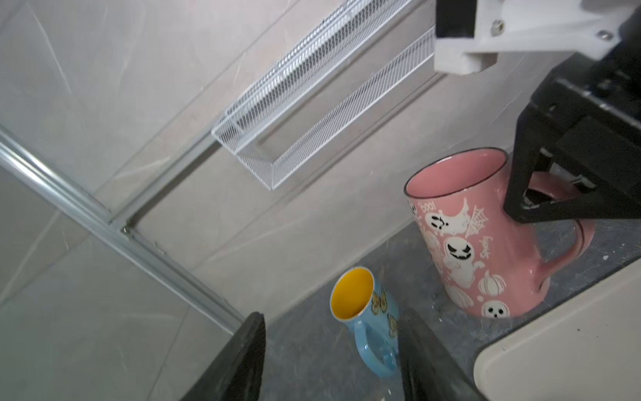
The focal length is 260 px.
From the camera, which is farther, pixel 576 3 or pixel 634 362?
pixel 634 362

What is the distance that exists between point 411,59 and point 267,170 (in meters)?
0.31

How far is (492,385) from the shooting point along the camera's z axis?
318 millimetres

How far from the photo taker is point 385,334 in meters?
0.40

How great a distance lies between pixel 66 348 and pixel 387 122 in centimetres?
65.1

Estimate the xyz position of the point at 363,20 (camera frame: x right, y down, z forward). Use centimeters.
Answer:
(7.4, -29.0, 41.9)

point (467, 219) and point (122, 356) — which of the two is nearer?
point (467, 219)

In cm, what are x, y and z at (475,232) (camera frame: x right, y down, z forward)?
(11.4, 2.1, 18.6)

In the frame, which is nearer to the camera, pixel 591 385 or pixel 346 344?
pixel 591 385

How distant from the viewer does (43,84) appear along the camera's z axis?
45.9cm

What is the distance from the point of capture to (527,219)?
162 millimetres

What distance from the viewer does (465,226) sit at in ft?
0.61

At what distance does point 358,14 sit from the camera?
1.363 feet

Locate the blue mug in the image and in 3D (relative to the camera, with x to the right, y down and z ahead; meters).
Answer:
(365,311), at (0.065, 0.145, 0.374)

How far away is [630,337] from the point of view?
26.5 cm

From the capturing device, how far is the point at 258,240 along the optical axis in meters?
0.63

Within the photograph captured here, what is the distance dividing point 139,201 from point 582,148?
641 mm

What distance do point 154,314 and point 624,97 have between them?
0.71m
